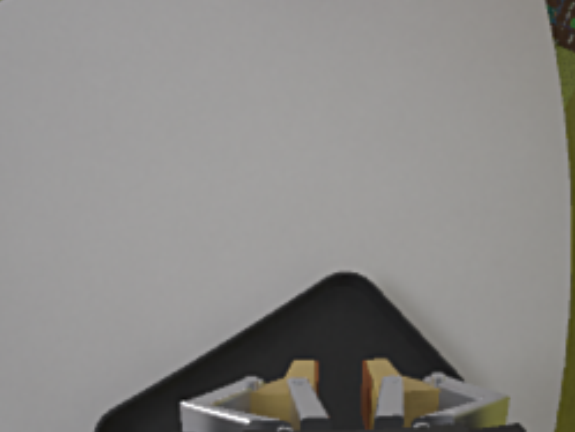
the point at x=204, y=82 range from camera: 0.46 meters
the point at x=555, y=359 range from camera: 0.28 meters
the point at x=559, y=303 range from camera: 0.31 meters
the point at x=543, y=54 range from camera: 0.58 meters
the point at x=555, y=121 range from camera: 0.46 meters
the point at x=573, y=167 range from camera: 1.13 meters
